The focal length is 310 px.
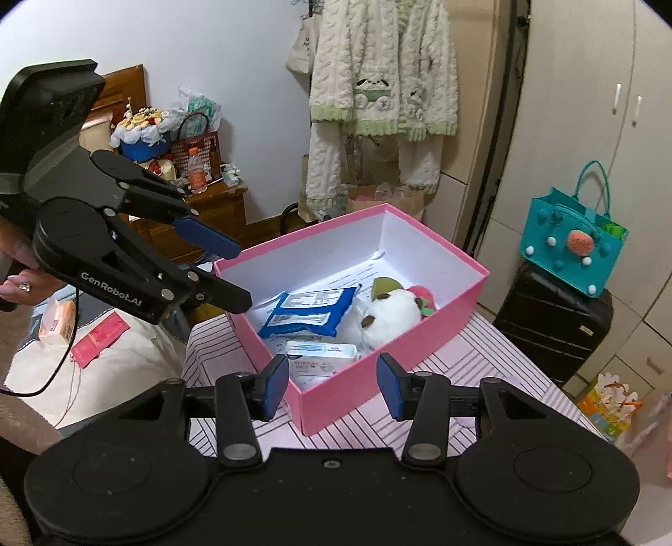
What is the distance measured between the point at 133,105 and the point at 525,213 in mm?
1519

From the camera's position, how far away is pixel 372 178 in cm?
144.5

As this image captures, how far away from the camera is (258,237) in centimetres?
166.9

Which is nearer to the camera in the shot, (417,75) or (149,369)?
(149,369)

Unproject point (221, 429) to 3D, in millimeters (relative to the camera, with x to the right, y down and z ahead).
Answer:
(-25, 32, 65)

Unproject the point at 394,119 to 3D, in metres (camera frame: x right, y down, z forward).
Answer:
(0.204, -0.555, 0.885)

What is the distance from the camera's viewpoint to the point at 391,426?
32.8 centimetres

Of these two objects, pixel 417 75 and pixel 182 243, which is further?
pixel 182 243

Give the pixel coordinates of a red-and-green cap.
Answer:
[421, 295]

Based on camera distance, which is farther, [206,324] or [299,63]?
[299,63]

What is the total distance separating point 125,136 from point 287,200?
987mm

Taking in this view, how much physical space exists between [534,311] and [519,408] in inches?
35.76

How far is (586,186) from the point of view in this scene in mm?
673

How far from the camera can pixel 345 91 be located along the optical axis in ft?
2.546

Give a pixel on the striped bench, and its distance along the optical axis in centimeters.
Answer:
(495, 357), 39.9 centimeters

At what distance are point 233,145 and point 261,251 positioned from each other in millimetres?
1193

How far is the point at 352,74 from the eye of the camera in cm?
76.1

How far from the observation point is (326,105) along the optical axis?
2.624 ft

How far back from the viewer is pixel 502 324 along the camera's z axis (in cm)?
90.5
